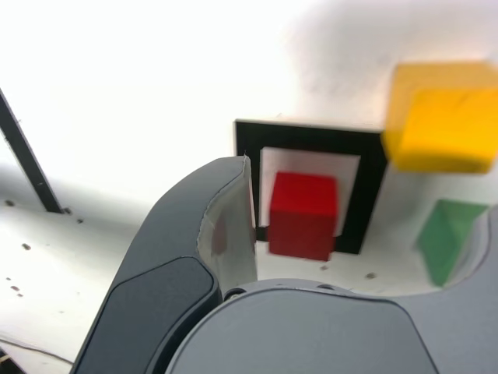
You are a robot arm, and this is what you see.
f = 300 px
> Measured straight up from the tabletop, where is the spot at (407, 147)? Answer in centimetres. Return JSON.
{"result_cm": 4.1}
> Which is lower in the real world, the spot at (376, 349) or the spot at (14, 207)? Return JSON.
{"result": "spot at (14, 207)"}
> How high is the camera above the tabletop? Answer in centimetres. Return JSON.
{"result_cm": 17.2}
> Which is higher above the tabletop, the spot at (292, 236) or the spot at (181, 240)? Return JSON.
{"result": "spot at (181, 240)"}
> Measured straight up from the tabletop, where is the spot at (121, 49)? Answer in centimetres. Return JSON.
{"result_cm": 0.0}
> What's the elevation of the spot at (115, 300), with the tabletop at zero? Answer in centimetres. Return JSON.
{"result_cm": 14.0}
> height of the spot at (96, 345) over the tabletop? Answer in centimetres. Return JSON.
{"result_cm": 15.0}
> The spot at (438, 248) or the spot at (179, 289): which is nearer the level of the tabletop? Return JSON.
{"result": "spot at (438, 248)"}
